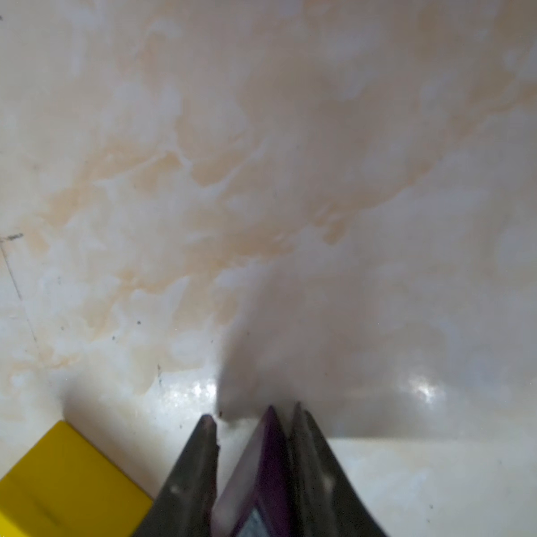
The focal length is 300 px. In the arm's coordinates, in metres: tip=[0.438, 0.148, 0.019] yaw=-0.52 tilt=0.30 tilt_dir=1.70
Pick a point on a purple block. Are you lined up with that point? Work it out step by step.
Purple block: at (259, 475)
Going straight down, the gripper lands at: (257, 431)
Gap right in the image ~ 0.003 m
Gap up in the image ~ 0.001 m
Image right, in the arm's axes = (cos(yaw), sin(yaw)) = (cos(-0.52), sin(-0.52)) = (0.868, -0.497)
Image up, in the arm's axes = (-sin(yaw), cos(yaw)) = (0.497, 0.868)
Move = gap right * image right + gap up * image up = 0.003 * (0.868, -0.497) + 0.001 * (0.497, 0.868) = (0.003, -0.001) m
New position = tip + move = (0.438, 0.148) + (0.003, -0.001) = (0.441, 0.147) m
Distance to move = sqrt(0.003**2 + (-0.001)**2) = 0.003 m
Lined up (within 0.02 m)? 0.003 < 0.02, so yes
